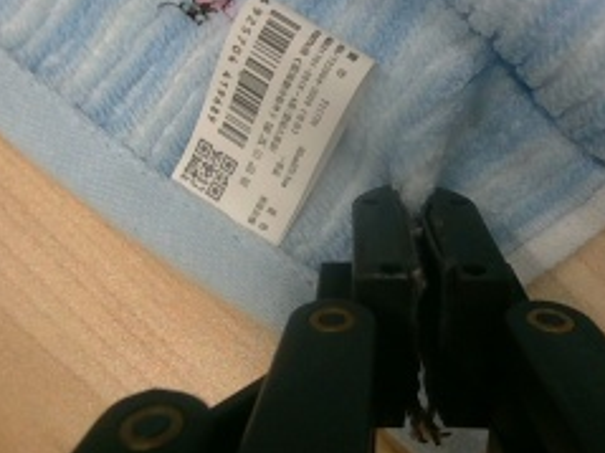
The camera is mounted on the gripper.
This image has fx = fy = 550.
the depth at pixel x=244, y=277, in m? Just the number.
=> 0.113
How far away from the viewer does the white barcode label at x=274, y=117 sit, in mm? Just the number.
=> 96
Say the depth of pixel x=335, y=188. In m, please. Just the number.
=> 0.095
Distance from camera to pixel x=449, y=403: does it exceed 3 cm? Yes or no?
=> yes
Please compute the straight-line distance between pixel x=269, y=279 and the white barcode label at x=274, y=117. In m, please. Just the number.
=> 0.028
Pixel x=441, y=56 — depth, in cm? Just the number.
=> 9.6
